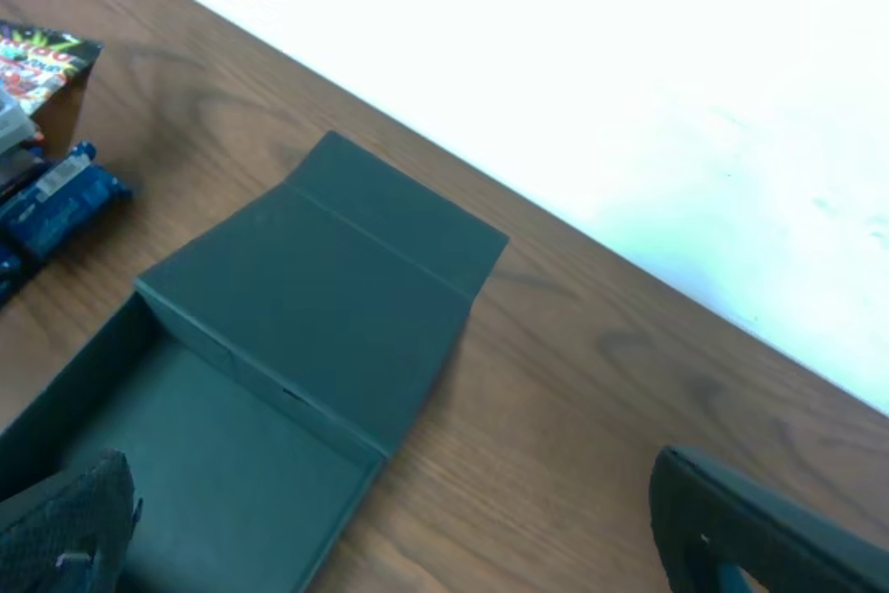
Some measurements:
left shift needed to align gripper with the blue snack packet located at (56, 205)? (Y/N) Y
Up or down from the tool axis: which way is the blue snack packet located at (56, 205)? down
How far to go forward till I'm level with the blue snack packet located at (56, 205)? 33.8 centimetres
